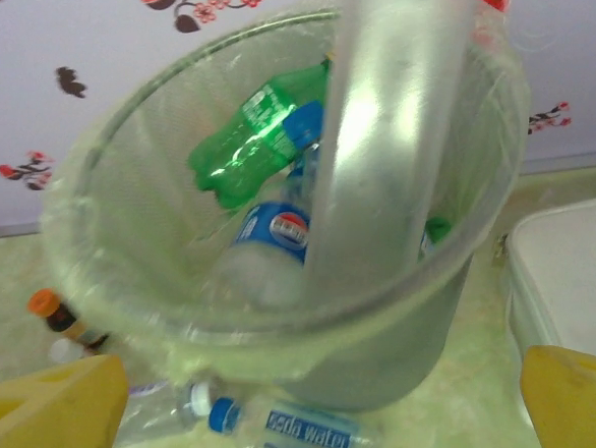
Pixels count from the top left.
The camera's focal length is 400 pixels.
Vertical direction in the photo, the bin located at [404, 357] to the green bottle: up.
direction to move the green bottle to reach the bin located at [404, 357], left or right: right
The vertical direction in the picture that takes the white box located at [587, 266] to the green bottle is up.
